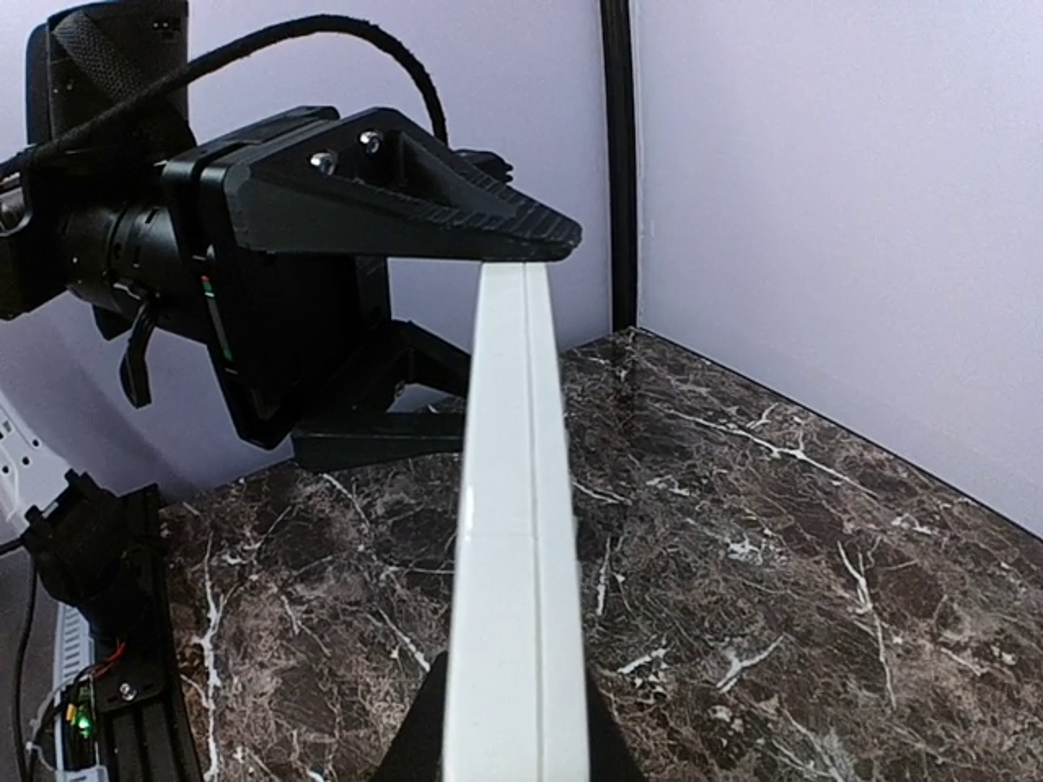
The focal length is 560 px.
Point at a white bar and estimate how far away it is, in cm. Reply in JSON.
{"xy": [515, 701], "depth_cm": 5.2}
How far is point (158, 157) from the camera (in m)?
0.163
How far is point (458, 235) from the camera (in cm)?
12.1
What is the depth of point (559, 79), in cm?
67.2
